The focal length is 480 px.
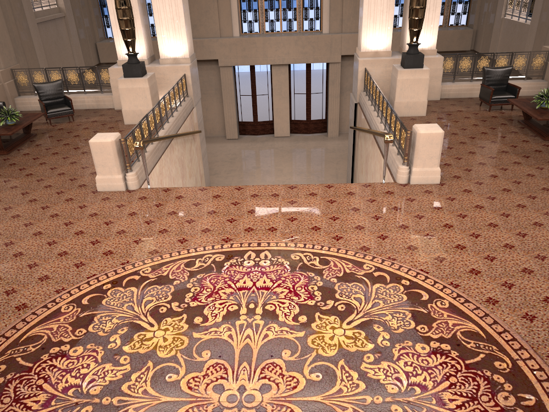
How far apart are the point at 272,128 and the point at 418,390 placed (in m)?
16.8

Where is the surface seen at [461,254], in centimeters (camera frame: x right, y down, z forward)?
(217, 57, 560)

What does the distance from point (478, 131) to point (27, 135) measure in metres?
9.19

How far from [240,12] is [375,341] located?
16.5 meters

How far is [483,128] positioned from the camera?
982cm

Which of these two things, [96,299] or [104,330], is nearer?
[104,330]

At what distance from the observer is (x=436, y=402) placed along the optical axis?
3651 millimetres

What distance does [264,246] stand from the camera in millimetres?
5978

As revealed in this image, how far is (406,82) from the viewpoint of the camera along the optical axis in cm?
1052

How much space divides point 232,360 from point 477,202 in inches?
173

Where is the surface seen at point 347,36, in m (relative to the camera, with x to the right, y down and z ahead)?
(2.57, -5.88, 17.77)

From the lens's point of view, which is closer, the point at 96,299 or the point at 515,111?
the point at 96,299

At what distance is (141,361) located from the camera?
4199 mm

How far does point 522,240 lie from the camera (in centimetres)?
584

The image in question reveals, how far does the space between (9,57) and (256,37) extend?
8.36 m

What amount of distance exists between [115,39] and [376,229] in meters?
8.66

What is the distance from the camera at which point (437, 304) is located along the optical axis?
4780mm

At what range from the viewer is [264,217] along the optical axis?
6.67m

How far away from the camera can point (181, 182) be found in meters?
10.5

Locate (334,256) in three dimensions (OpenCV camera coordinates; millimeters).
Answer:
(709, 592, 5699)

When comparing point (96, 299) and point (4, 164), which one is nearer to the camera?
point (96, 299)

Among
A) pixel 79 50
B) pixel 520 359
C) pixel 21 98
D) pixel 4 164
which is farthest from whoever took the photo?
pixel 79 50

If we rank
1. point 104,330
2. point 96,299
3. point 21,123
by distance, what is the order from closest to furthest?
point 104,330, point 96,299, point 21,123
